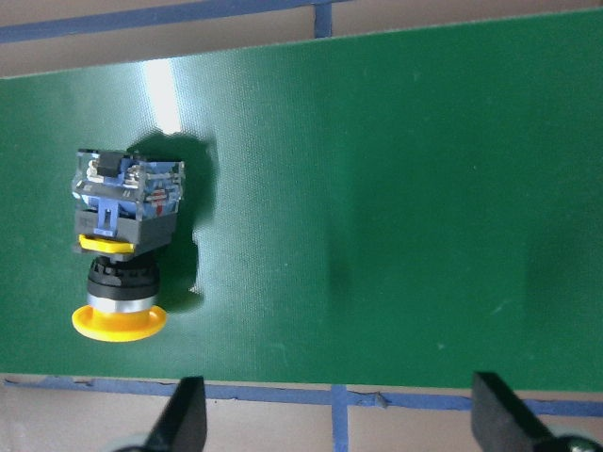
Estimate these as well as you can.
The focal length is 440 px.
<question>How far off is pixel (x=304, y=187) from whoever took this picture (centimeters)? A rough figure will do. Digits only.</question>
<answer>19</answer>
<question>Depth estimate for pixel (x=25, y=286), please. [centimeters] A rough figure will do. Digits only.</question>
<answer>22</answer>
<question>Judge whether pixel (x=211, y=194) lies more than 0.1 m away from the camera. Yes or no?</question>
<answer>Yes</answer>
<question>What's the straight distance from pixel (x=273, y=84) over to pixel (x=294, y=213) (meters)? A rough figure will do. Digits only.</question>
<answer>0.06</answer>
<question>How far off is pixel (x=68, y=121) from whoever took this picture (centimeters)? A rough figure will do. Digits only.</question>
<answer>20</answer>
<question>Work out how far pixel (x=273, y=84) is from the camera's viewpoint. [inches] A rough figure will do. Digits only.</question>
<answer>7</answer>
